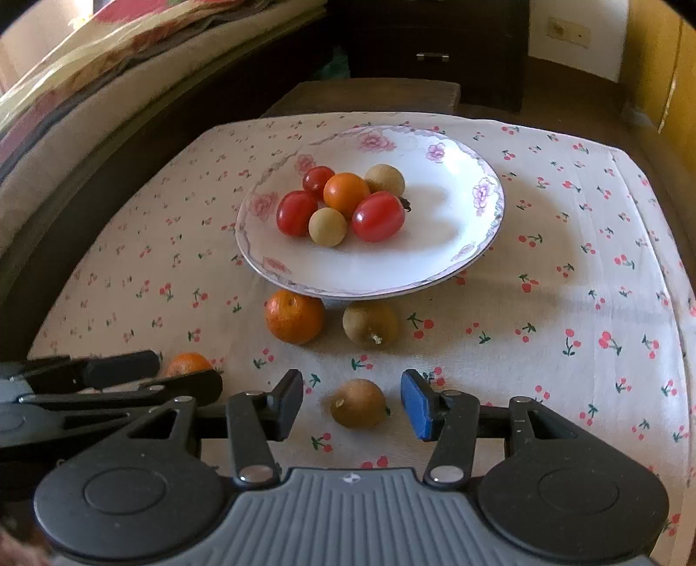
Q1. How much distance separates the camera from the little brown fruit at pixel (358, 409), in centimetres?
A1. It's about 14.5 cm away.

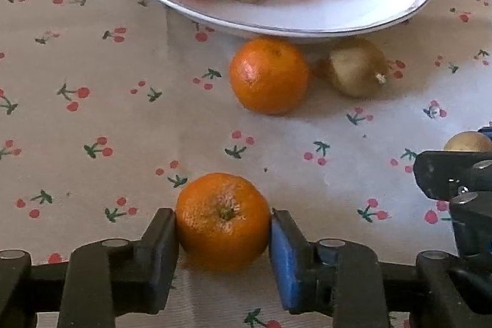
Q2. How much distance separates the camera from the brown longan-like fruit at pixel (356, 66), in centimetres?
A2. It's about 20.9 cm away.

